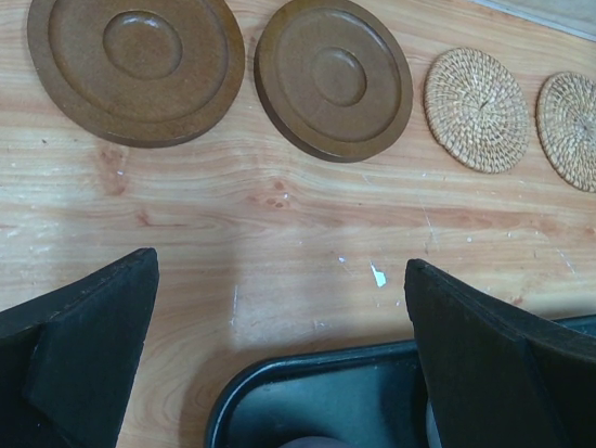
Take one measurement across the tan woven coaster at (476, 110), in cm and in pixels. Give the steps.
Physical size: about 9.8 cm
Opposite edges: (432, 66), (522, 155)
Apparent size = sqrt((522 - 432)^2 + (155 - 66)^2) = 127 px
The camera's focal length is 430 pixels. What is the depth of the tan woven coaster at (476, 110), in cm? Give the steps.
Depth = focal length * physical size / apparent size = 430 * 9.8 / 127 = 33.2 cm
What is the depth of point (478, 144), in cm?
30.5
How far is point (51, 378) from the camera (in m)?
0.082
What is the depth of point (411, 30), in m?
0.307
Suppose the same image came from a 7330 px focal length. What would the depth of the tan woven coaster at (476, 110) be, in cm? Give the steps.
Depth = focal length * physical size / apparent size = 7330 * 9.8 / 127 = 565.6 cm
